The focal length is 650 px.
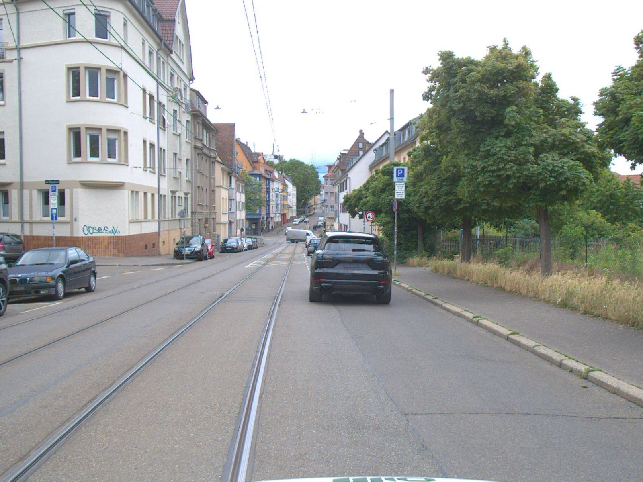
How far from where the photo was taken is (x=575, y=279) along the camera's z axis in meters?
13.8

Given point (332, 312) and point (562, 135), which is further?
point (562, 135)

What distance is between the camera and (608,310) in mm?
11670

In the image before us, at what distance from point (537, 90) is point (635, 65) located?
6445mm

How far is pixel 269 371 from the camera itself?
743 centimetres

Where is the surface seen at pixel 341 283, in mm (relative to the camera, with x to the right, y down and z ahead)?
(454, 904, 14566)

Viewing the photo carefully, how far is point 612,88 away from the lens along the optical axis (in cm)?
947

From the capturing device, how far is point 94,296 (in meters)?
18.0

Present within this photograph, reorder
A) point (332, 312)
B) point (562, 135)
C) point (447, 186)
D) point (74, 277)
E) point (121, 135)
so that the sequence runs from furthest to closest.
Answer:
point (121, 135) > point (447, 186) > point (74, 277) > point (562, 135) > point (332, 312)

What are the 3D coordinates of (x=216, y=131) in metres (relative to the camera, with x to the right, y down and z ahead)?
(-12.61, -12.64, 78.99)

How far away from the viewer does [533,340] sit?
9.69 metres

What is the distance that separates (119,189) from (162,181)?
1046cm

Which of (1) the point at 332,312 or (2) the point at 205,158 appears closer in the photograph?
(1) the point at 332,312

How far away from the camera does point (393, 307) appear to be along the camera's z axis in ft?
48.9

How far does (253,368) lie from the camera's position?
7.63 metres

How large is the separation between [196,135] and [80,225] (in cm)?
3064

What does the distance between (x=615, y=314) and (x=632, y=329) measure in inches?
47.7

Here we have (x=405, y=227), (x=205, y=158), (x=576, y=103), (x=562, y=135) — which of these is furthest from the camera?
(x=205, y=158)

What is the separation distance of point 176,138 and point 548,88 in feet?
130

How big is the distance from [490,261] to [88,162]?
2451 centimetres

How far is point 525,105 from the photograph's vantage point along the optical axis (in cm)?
1551

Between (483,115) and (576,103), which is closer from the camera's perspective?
(483,115)

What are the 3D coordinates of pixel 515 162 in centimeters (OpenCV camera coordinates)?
(456, -175, 1505)
